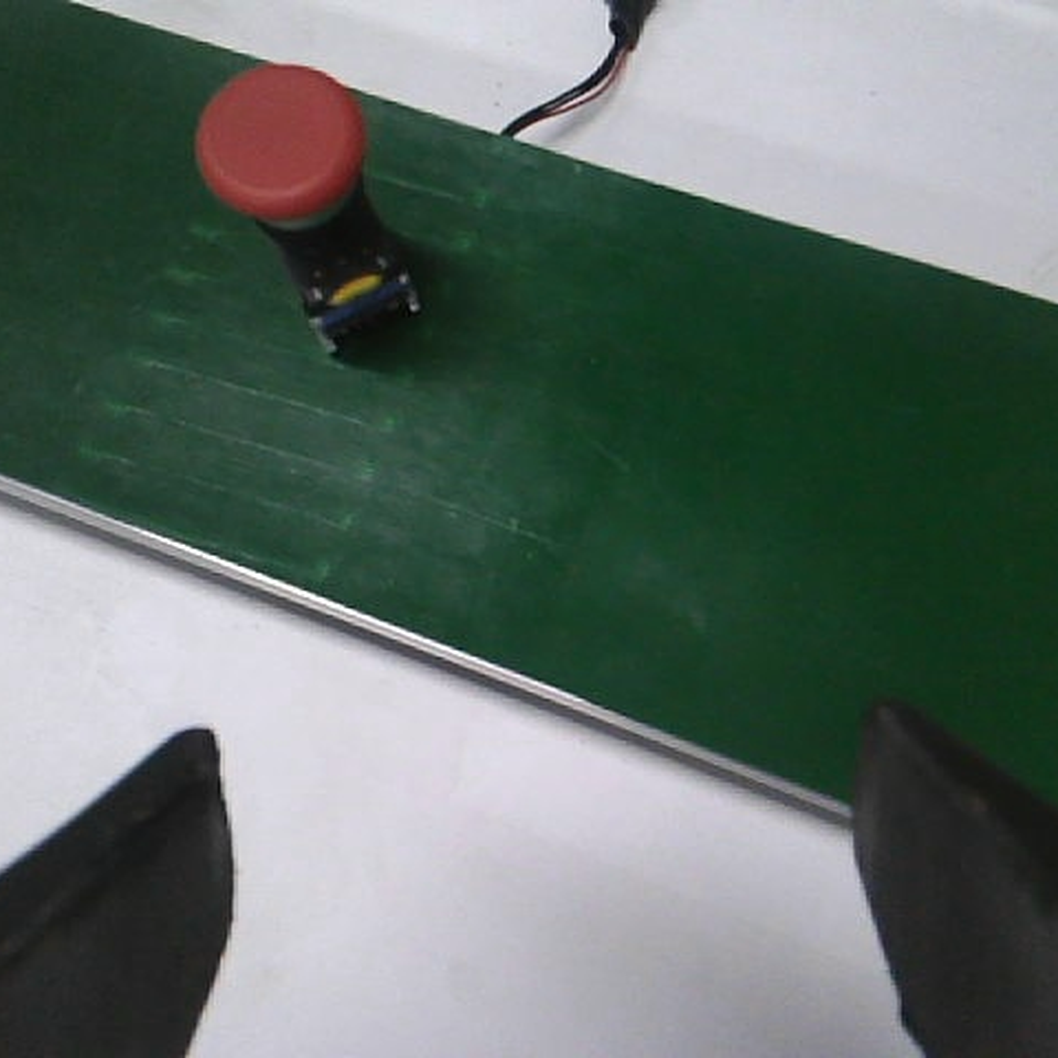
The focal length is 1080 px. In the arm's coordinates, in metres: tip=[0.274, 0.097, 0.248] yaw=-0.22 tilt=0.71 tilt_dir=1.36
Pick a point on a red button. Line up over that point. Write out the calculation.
Red button: pixel (281, 137)
Where the gripper would land: (567, 870)
Gap right in the picture ≈ -0.056 m
Gap up in the picture ≈ 0.141 m
Picture right, in the arm's axes = (cos(yaw), sin(yaw)) = (cos(-0.22), sin(-0.22)) = (0.976, -0.218)
Picture up, in the arm's axes = (-sin(yaw), cos(yaw)) = (0.218, 0.976)
Move = gap right × picture right + gap up × picture up = -0.056 × (0.976, -0.218) + 0.141 × (0.218, 0.976) = (-0.024, 0.150) m
New position = tip + move = (0.274, 0.097) + (-0.024, 0.150) = (0.250, 0.247) m
Distance to move = √((-0.024)² + 0.150²) = 0.152 m
Lined up to begin with (within 0.02 m)? 0.152 ≥ 0.02, so no
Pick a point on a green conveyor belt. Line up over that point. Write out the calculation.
Green conveyor belt: pixel (741, 474)
Where the gripper would land: (567, 870)
Gap right in the picture ≈ 0.049 m
Gap up in the picture ≈ 0.097 m
Picture right, in the arm's axes = (cos(yaw), sin(yaw)) = (cos(-0.22), sin(-0.22)) = (0.976, -0.218)
Picture up, in the arm's axes = (-sin(yaw), cos(yaw)) = (0.218, 0.976)
Move = gap right × picture right + gap up × picture up = 0.049 × (0.976, -0.218) + 0.097 × (0.218, 0.976) = (0.069, 0.084) m
New position = tip + move = (0.274, 0.097) + (0.069, 0.084) = (0.343, 0.181) m
Distance to move = √(0.069² + 0.084²) = 0.109 m
Lined up to begin with (within 0.02 m)? 0.109 ≥ 0.02, so no
